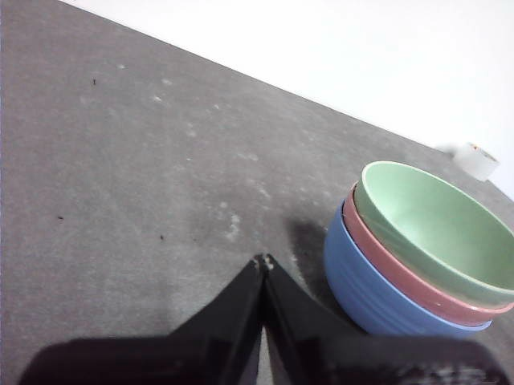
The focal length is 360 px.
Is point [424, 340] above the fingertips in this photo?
nope
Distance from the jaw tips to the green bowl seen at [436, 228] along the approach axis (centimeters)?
21.5 cm
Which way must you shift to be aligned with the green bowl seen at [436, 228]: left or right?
right
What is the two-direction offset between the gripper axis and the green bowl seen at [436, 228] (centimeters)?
right by 17.3 cm; down by 9.0 cm
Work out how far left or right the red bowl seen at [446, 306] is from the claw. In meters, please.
right by 0.120 m
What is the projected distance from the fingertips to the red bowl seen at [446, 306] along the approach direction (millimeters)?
84 mm
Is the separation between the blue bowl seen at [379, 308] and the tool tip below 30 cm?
yep
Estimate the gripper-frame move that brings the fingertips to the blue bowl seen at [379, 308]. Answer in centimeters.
right by 8.4 cm; down by 9.9 cm; forward by 10.3 cm
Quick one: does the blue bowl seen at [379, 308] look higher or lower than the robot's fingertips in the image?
lower
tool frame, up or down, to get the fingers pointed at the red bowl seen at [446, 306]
down
